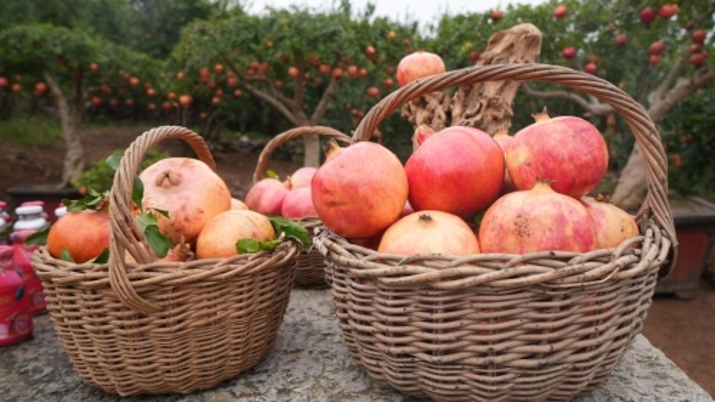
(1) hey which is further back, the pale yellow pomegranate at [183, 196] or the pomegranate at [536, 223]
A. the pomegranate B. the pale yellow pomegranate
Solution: B.
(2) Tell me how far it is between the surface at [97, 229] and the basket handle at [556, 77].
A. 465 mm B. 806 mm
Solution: A.
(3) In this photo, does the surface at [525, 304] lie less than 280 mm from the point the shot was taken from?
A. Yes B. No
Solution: B.
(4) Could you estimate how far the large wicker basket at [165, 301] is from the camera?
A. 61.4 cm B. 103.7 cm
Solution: A.
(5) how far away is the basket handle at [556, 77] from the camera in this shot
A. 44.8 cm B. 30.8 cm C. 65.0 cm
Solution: C.
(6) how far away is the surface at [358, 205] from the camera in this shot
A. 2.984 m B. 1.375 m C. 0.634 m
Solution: C.
